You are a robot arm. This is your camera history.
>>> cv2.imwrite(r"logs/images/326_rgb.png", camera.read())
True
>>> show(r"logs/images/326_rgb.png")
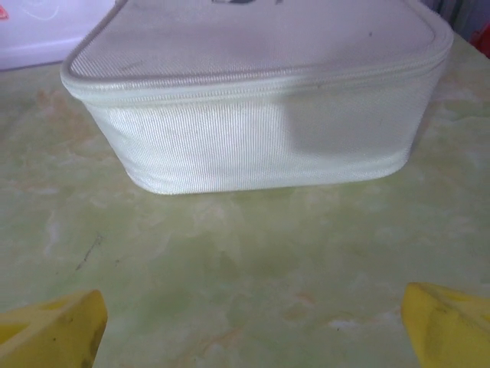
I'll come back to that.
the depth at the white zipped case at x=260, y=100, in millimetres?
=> Approximately 163 millimeters.
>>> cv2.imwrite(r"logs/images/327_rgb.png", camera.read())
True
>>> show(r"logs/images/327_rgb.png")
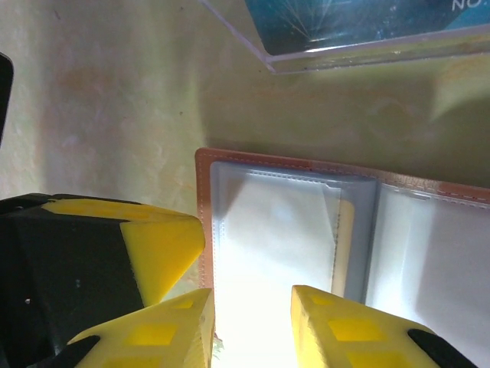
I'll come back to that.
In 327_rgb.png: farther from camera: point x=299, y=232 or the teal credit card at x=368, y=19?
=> Probably point x=299, y=232.
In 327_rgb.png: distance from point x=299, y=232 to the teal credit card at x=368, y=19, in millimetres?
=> Approximately 71 millimeters.
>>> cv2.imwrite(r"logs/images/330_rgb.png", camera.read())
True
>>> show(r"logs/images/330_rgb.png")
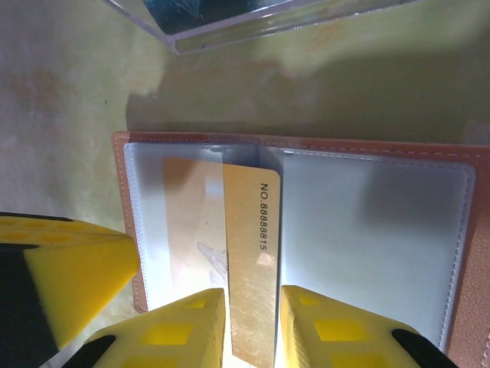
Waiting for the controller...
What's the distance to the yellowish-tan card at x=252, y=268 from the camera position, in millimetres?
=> I'd estimate 112 millimeters.
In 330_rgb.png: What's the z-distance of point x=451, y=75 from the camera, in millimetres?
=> I'd say 77 millimeters.
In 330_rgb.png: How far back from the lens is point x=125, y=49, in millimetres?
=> The camera is 137 millimeters from point x=125, y=49.
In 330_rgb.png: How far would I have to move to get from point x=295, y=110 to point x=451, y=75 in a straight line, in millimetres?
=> Approximately 45 millimeters.
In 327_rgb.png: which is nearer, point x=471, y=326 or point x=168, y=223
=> I'd say point x=471, y=326.
